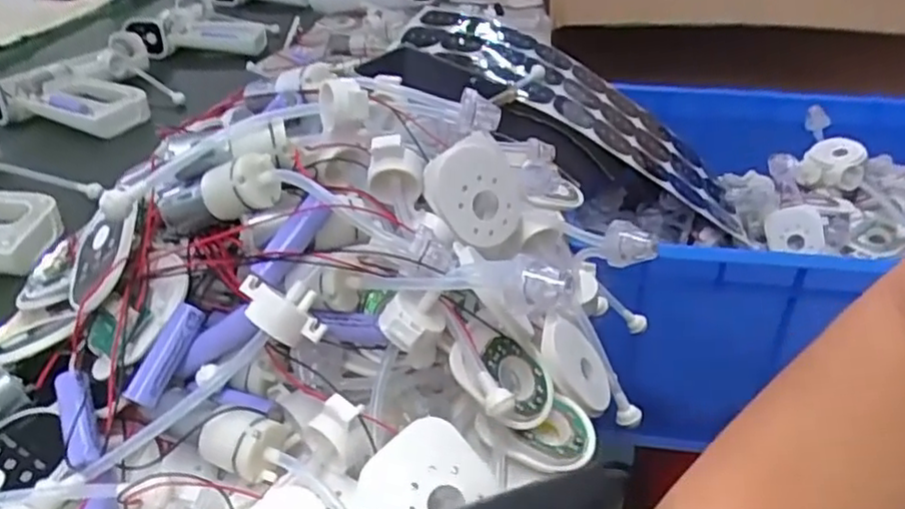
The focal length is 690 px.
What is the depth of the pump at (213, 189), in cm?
33.6
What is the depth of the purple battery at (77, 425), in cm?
31.3
